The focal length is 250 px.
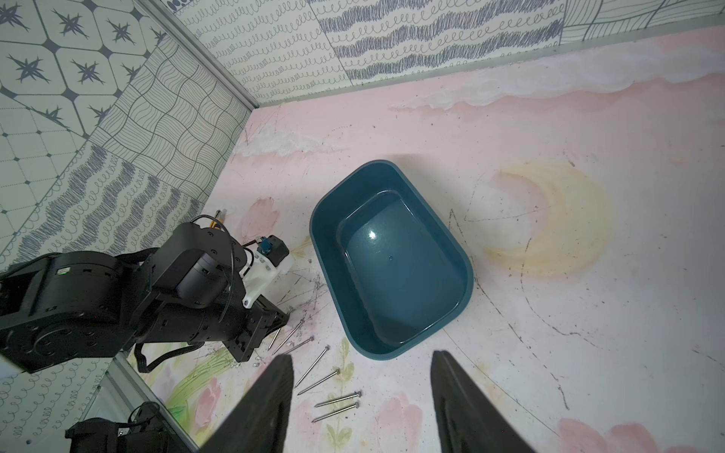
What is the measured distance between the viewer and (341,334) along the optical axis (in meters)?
0.378

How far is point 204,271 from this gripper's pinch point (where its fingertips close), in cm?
21.4

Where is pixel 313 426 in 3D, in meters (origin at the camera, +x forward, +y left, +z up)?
(0.343, 0.062, -0.259)

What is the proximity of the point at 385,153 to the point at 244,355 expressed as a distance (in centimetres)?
37.4

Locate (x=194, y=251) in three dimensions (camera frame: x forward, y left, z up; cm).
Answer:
(23.7, 15.4, -2.6)

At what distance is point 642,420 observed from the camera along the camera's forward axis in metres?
0.220

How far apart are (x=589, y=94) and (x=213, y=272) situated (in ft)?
1.692

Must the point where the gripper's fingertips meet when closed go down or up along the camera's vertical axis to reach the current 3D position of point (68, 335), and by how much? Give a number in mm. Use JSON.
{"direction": "down", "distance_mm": 33}

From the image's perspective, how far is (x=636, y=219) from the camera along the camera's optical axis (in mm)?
274

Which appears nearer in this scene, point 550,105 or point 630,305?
point 630,305

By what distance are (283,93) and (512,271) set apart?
730 millimetres

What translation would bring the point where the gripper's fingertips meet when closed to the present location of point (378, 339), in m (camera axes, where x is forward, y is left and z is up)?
(0.245, -0.026, -0.097)

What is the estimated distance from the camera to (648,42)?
0.341 m

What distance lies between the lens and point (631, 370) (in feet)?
0.766

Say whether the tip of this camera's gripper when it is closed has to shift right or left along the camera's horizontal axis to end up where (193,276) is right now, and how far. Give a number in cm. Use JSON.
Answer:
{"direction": "left", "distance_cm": 16.0}

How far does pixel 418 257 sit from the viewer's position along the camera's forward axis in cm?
36.4

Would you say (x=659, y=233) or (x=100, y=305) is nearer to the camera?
(x=100, y=305)

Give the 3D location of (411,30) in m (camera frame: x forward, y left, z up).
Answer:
(0.474, -0.098, 0.332)

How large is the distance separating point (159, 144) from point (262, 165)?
0.879 ft

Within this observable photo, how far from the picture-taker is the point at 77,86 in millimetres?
520

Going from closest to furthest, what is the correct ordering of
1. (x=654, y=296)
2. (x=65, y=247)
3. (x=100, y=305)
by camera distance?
(x=100, y=305) < (x=654, y=296) < (x=65, y=247)

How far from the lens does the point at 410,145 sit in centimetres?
45.7

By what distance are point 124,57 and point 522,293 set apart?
2.916 feet

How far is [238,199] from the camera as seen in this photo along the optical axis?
2.106 feet

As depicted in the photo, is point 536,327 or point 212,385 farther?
point 212,385

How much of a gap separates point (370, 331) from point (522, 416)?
0.178 meters

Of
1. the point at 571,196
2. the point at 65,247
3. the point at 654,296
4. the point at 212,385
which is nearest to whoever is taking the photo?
the point at 654,296
